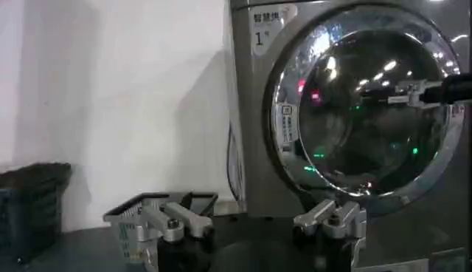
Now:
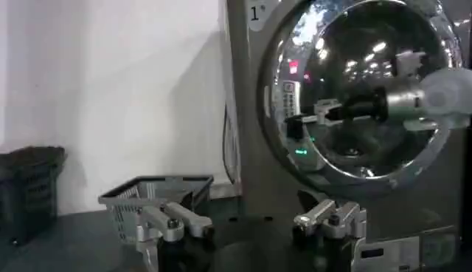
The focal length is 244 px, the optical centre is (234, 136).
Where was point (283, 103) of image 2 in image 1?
[283, 125]
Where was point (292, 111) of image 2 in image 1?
[290, 133]
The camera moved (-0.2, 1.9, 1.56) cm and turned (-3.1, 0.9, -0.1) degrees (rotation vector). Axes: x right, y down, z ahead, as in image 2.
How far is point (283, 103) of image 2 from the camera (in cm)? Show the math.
Same point in image 1: (283, 125)
Lens distortion: small
Corrected for the turn = (283, 125) rotated by (3.1, -0.9, 0.1) degrees = (279, 112)
Shift in y = 112 - 103 = 9 px, too small to triangulate
Depth by eye ≈ 61.7 cm
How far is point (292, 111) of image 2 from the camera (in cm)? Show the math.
Same point in image 1: (290, 133)
Lens distortion: small
Corrected for the turn = (290, 133) rotated by (3.1, -0.9, 0.1) degrees = (286, 120)
Shift in y = 120 - 111 = 9 px, too small to triangulate
Depth by eye ≈ 61.4 cm
